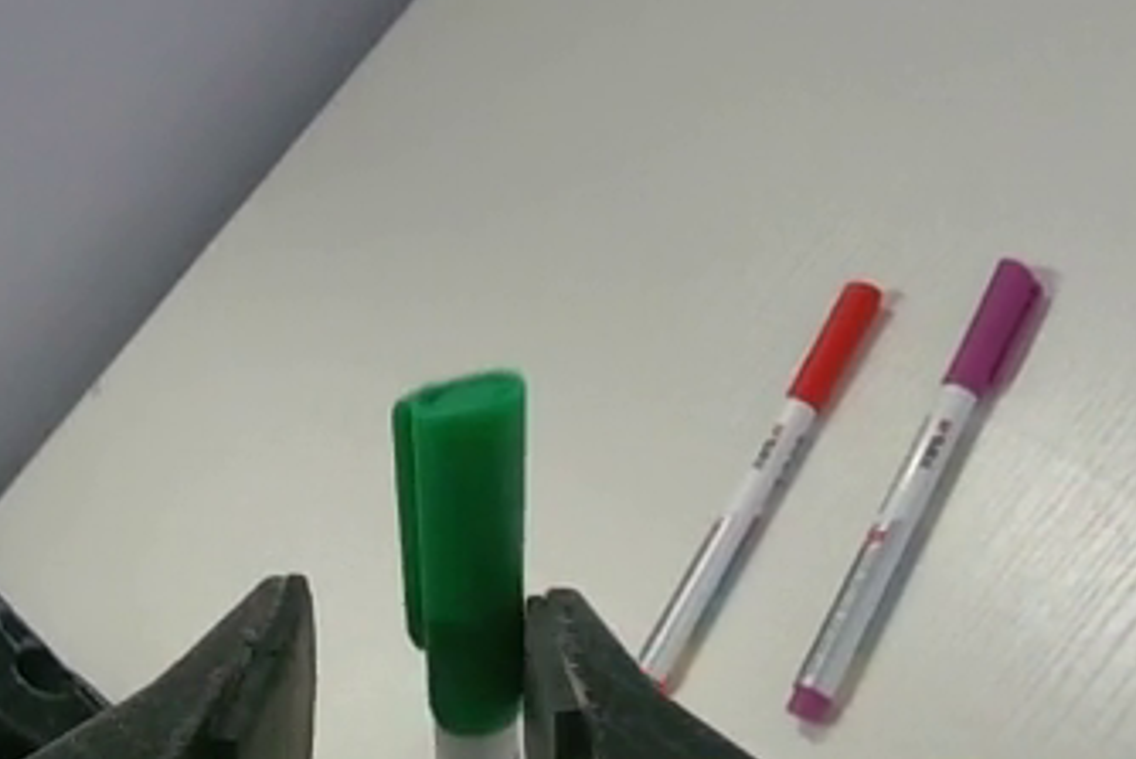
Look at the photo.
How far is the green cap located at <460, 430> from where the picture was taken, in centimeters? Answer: Maybe 13.0 cm.
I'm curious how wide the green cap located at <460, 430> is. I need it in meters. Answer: Somewhere near 0.012 m.
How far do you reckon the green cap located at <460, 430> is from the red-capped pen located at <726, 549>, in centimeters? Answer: Best guess: 26.7 cm.
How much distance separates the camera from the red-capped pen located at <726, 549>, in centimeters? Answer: It's 38.5 cm away.
